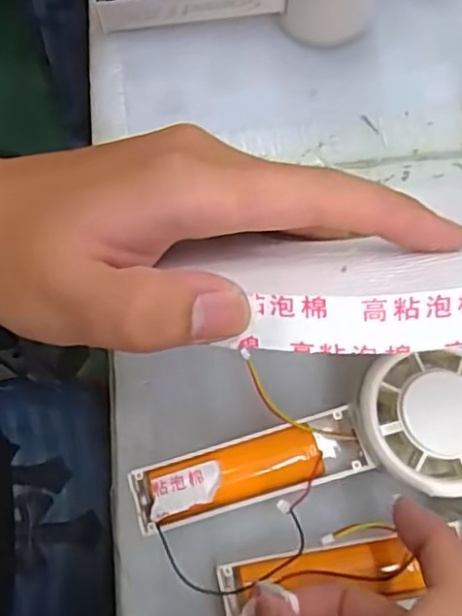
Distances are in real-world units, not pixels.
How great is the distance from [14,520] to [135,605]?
0.176m

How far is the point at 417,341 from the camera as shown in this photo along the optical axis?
0.157m

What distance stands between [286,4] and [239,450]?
0.228m

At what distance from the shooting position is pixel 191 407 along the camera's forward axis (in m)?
0.298

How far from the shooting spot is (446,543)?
211 mm

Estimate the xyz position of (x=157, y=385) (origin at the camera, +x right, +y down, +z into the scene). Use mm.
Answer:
(-37, 35, 298)

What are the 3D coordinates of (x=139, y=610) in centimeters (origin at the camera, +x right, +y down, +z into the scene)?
(-4.3, 13.1, 28.4)

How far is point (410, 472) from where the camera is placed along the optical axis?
0.246 metres

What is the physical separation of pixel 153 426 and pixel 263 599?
0.090 metres

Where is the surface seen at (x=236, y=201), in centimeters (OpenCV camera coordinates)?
(0.0, -3.0, 16.7)

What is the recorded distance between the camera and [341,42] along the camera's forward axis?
0.333 metres

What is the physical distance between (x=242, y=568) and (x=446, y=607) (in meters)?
0.093

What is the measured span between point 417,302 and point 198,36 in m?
0.240

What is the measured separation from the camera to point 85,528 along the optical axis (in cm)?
43.4

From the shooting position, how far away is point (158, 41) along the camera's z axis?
0.328 m

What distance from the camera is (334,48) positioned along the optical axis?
1.094 feet

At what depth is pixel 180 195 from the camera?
0.164 meters
